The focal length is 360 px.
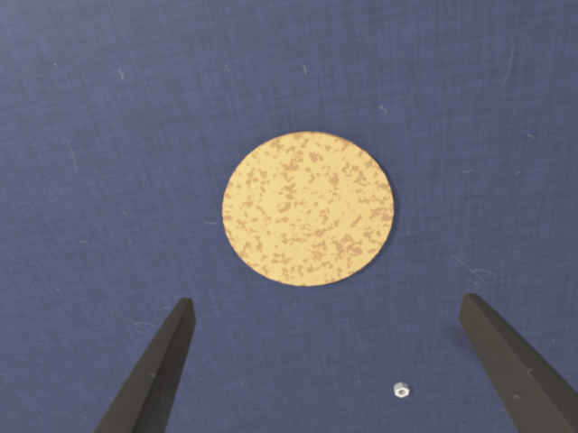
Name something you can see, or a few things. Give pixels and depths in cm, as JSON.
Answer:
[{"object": "coaster", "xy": [307, 208], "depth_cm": 20.7}, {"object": "nut", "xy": [401, 389], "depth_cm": 27.6}]

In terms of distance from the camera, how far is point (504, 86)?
0.180 meters

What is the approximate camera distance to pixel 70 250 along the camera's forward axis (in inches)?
8.92

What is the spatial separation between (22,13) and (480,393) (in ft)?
1.242

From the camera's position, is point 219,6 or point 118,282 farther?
point 118,282

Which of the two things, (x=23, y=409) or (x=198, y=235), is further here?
(x=23, y=409)

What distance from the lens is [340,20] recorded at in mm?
167

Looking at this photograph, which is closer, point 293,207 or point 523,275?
point 293,207

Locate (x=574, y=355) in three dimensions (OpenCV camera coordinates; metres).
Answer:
(0.209, 0.102, 0.265)

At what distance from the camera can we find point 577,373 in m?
0.273

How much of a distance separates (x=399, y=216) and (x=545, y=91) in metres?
0.094

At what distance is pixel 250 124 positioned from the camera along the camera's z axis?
0.190m

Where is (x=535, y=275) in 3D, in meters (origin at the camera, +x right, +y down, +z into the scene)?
(0.158, 0.038, 0.232)

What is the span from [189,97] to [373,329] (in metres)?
0.192

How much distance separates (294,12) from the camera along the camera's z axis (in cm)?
16.6

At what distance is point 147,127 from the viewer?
0.191 metres

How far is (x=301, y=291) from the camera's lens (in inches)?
9.45

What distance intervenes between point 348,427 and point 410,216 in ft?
0.662
